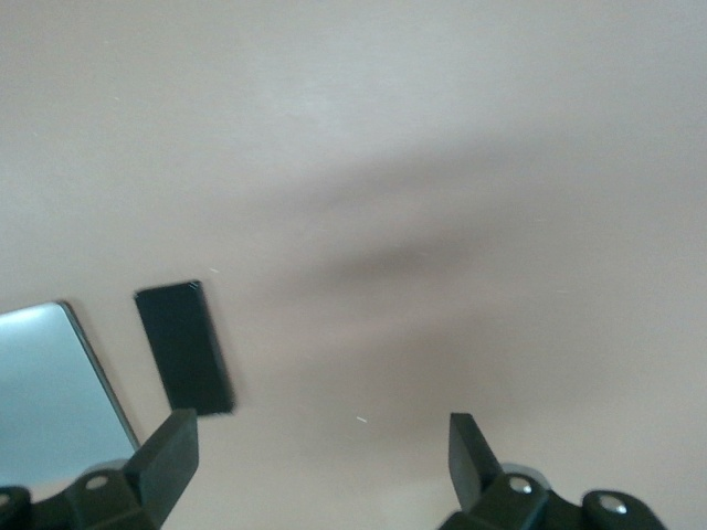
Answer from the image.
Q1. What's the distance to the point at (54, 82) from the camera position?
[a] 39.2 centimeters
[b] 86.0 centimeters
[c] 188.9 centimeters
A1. [a]

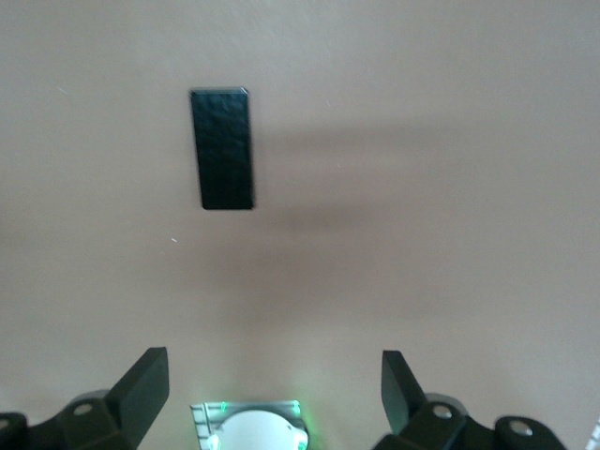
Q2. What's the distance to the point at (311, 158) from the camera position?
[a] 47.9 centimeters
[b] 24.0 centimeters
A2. [a]

